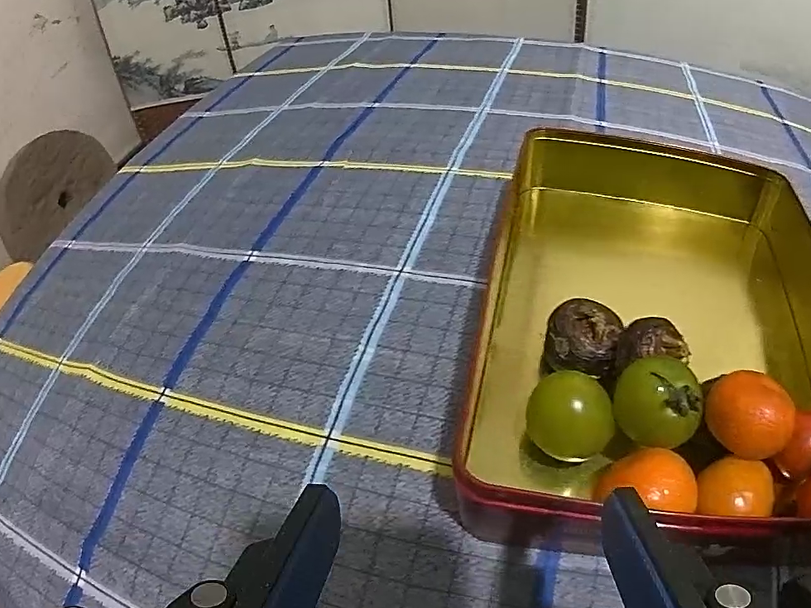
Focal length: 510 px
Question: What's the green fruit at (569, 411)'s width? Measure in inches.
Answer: 1.3 inches

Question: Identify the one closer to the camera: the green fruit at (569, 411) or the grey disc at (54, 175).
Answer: the green fruit

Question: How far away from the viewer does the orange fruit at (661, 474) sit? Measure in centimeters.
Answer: 16.9 centimeters

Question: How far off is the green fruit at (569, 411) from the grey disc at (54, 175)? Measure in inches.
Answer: 64.1 inches

